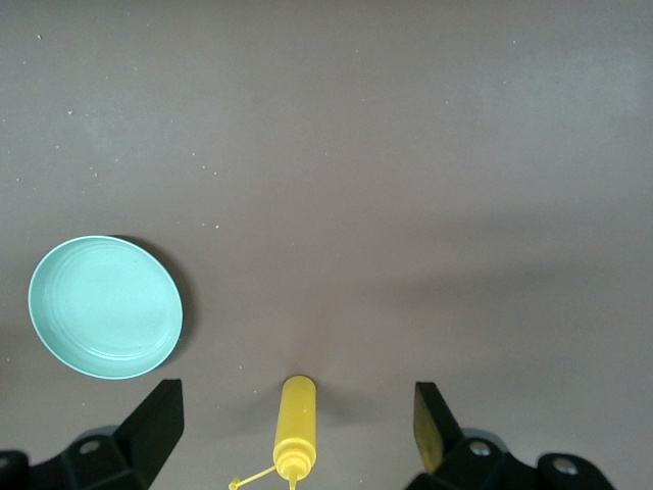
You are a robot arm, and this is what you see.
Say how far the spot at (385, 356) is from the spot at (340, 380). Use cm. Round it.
7
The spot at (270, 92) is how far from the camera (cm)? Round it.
48
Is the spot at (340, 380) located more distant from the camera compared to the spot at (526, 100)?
Yes.
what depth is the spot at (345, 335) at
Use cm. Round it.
55
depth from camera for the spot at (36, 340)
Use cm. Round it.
55
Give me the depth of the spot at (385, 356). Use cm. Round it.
55
